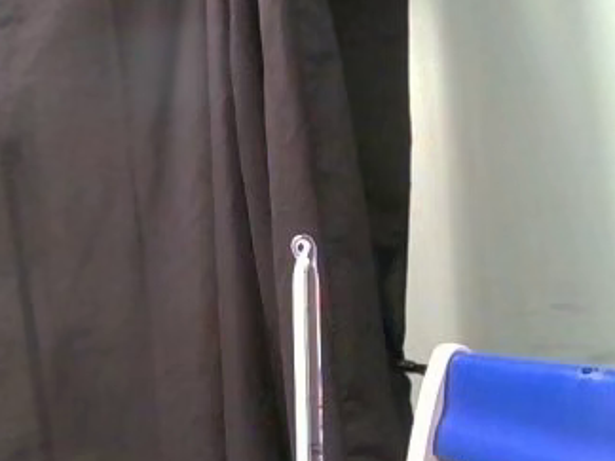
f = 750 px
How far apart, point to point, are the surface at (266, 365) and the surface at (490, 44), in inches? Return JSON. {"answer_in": 22.2}
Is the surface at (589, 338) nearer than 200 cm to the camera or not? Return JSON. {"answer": true}
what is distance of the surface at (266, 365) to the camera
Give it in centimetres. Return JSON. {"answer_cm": 101.0}
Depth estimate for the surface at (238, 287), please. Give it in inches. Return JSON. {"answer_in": 40.0}
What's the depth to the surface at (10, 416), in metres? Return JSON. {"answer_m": 1.109}
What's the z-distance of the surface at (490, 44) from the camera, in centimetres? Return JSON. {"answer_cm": 111.7}
